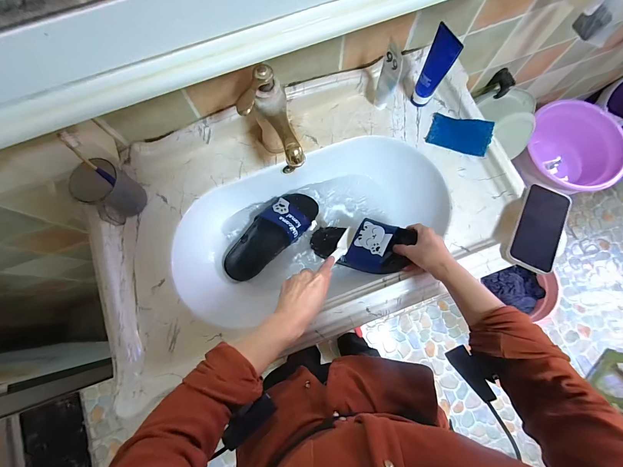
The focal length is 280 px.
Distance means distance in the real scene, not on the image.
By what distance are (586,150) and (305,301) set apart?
1353 mm

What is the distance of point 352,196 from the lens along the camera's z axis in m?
0.695

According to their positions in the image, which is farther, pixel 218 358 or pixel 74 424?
pixel 74 424

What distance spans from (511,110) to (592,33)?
1.041 feet

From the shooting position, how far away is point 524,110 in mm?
871

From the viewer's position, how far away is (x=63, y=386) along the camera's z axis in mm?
475

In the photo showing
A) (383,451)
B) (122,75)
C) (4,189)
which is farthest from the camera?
(4,189)

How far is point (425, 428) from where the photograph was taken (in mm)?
210

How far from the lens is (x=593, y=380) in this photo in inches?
49.31

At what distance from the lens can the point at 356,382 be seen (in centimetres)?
38.4

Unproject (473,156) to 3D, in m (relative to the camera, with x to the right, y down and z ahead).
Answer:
(0.329, -0.156, 0.575)

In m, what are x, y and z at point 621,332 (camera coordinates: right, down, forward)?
(1.431, 0.459, 1.303)

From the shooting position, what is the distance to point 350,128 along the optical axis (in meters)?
0.607

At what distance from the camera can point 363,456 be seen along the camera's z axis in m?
0.185

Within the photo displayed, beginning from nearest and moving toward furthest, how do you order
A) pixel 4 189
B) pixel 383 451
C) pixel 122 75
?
1. pixel 383 451
2. pixel 122 75
3. pixel 4 189

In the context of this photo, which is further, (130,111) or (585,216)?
(585,216)

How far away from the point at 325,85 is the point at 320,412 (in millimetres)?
563

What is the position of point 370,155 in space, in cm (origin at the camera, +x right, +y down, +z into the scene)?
(13.6, -18.0, 65.1)

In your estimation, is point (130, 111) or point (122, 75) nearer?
point (122, 75)

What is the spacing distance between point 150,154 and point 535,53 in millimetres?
1015

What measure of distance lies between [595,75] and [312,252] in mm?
1291

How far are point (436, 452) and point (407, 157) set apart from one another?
0.538m

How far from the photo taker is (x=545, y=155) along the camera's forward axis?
4.132 feet
